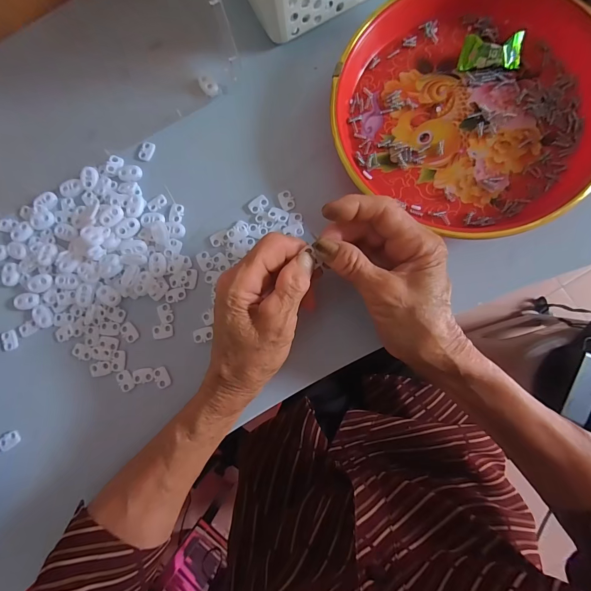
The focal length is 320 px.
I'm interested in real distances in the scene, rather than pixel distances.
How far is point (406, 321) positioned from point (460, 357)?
46 mm

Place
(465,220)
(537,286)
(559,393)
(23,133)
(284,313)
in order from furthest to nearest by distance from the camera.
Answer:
(537,286), (559,393), (23,133), (465,220), (284,313)

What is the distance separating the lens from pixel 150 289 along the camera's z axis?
0.933ft

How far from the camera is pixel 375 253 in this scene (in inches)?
9.68

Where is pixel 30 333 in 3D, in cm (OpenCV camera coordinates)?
(-24.3, 3.5, 29.4)

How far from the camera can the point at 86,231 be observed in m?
0.282

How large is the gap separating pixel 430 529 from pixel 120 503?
0.245m

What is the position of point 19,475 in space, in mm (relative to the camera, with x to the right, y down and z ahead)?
(-245, 160, 284)

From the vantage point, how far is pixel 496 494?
0.350 metres

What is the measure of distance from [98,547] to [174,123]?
1.150 ft

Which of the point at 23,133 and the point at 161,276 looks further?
the point at 23,133

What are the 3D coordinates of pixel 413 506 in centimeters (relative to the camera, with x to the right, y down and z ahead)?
(10.5, 18.8, 28.5)

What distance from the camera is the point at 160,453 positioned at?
0.749 ft

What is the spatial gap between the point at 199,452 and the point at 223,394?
0.175 feet

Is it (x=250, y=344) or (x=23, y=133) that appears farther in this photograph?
(x=23, y=133)

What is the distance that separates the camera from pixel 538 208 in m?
0.257

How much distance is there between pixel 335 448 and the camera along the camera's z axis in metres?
0.369

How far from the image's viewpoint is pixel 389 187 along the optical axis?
0.281 metres

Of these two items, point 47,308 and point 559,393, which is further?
point 559,393

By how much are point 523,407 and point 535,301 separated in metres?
0.905

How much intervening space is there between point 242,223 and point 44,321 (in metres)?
0.200

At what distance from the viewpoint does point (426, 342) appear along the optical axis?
204mm

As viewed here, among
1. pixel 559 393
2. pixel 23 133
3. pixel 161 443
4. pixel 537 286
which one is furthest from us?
pixel 537 286
